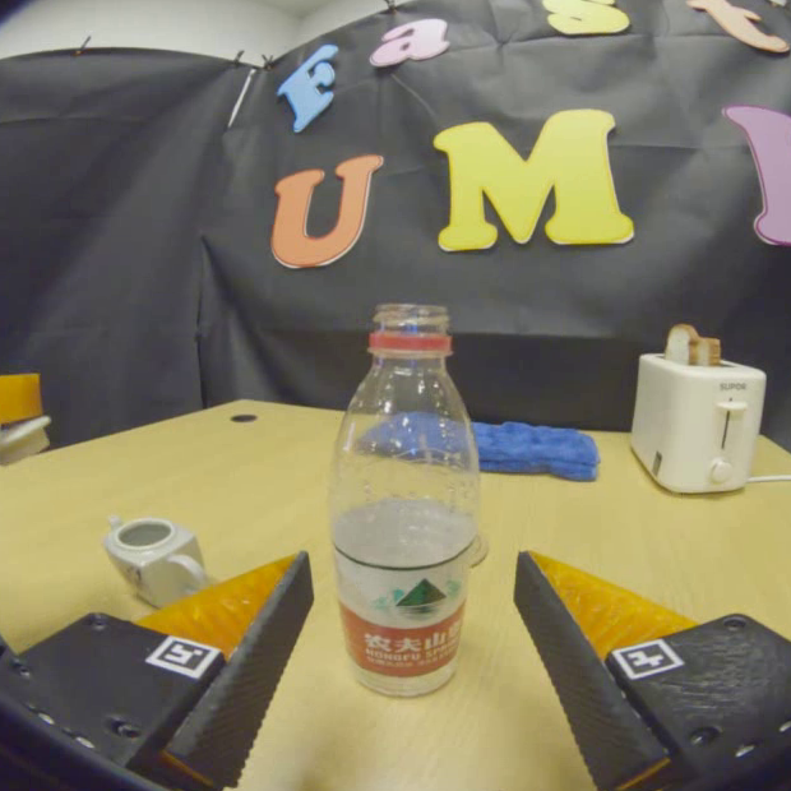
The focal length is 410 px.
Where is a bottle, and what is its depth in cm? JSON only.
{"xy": [402, 499], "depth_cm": 13.5}
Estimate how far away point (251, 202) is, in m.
1.019
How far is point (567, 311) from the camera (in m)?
0.624
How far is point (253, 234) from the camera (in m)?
1.001
